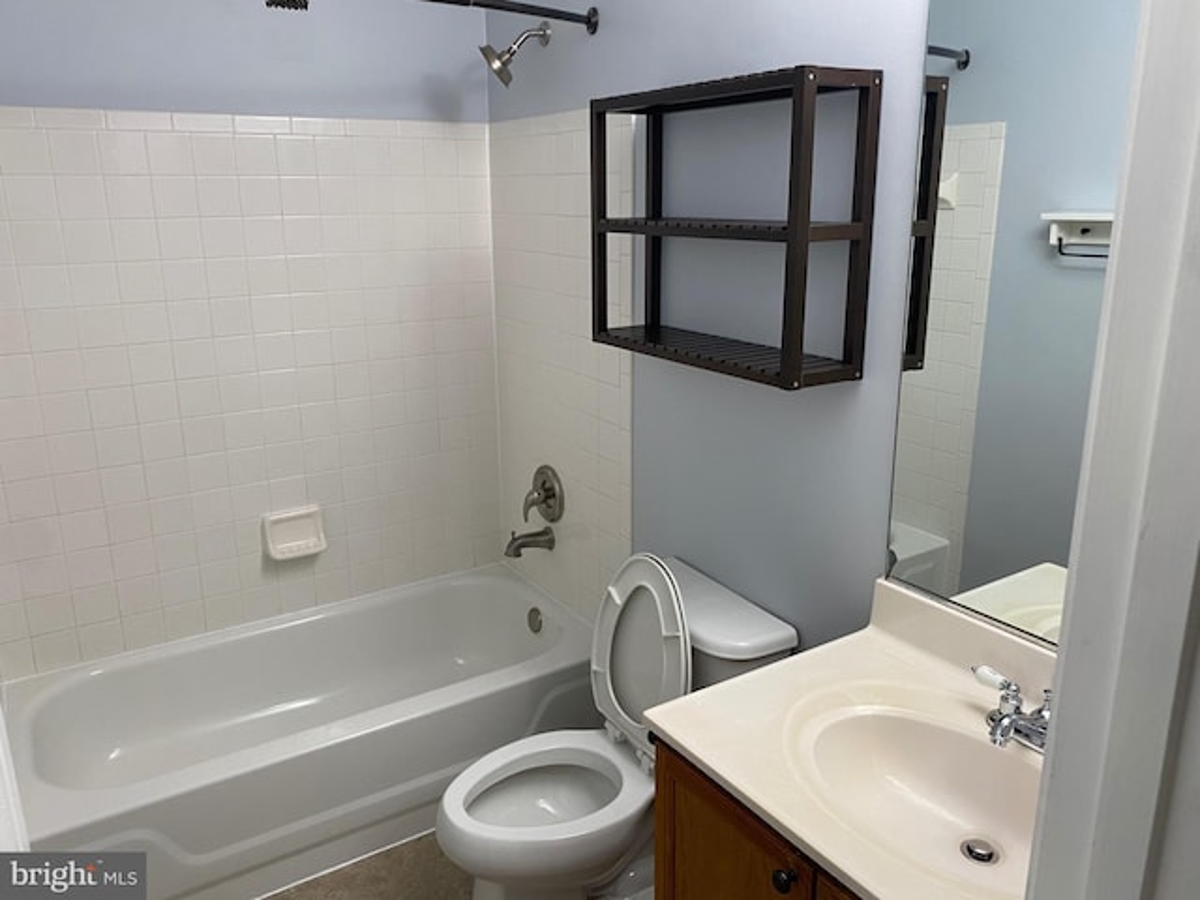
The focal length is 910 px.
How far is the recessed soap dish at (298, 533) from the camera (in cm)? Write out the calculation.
Opposite edges: (262, 539), (324, 529)
Real span ≈ 19.9 cm
Span in the image = √((324 − 262)² + (539 − 529)²) = 63 px
Distance = focal length × real span ÷ span in the image = 910 × 19.9 ÷ 63 = 287.4 cm
